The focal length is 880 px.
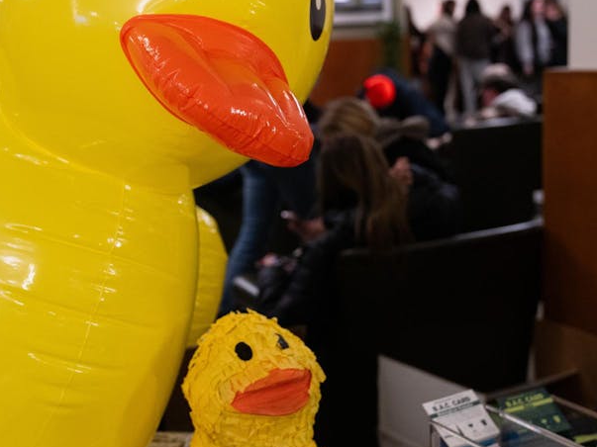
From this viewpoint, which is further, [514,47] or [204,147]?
[514,47]

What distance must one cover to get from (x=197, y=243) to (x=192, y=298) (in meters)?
0.07

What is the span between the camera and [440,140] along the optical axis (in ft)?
13.0

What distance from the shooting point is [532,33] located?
9208 mm

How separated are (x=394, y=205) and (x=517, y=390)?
838mm

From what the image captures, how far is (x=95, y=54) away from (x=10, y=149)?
17 cm

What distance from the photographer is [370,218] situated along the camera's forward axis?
220cm

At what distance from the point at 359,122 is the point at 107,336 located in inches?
66.8

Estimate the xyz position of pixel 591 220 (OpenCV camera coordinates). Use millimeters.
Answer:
(777, -10, 2384)

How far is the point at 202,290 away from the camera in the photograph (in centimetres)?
123

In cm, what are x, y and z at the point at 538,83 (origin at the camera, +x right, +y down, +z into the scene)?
(240, -141, 896)

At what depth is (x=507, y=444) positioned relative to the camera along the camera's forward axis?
1.04 meters

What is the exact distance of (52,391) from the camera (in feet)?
3.03

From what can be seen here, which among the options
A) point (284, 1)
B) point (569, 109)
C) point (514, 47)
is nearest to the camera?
point (284, 1)

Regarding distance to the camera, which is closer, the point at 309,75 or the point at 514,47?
the point at 309,75

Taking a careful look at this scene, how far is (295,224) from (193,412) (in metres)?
1.56

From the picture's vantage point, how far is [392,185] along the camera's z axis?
7.45 ft

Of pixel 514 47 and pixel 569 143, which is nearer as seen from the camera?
pixel 569 143

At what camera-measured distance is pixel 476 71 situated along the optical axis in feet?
28.7

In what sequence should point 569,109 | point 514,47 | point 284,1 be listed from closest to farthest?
point 284,1 → point 569,109 → point 514,47

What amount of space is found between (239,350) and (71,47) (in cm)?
35

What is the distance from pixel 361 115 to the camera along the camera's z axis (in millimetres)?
2565

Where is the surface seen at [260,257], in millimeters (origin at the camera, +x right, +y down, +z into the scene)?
(-132, 119, 3074)
